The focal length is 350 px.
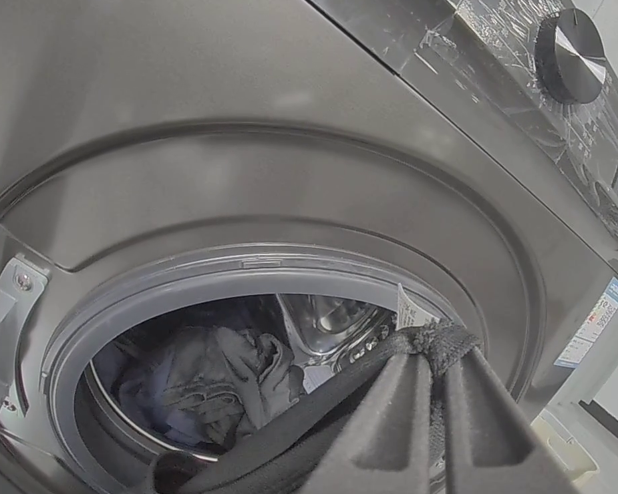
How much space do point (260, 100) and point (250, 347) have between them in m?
0.370

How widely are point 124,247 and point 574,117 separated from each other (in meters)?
0.261

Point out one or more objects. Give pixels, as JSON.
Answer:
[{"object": "cloth", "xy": [230, 474]}]

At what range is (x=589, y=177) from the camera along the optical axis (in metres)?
0.182

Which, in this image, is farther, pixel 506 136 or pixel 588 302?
pixel 588 302

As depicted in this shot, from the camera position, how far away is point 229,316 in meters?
0.498

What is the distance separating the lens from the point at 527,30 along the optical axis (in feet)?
0.428

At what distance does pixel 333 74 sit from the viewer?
0.137 meters

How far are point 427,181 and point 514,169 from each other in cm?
5.5

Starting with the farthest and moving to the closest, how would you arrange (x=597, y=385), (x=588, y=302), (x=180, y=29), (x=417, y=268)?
(x=597, y=385)
(x=588, y=302)
(x=417, y=268)
(x=180, y=29)

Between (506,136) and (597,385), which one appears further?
(597,385)

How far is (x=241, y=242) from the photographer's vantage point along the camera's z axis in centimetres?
18.0

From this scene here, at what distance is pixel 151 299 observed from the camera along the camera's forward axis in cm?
17.9

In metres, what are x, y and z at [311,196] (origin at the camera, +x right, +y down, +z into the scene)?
(0.001, -0.025, 0.174)

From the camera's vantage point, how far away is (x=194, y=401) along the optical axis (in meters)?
0.388

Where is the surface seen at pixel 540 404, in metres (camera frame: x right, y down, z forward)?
(0.242, 0.198, 0.333)

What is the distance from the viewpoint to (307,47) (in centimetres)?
13.0

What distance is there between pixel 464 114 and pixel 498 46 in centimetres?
4.0
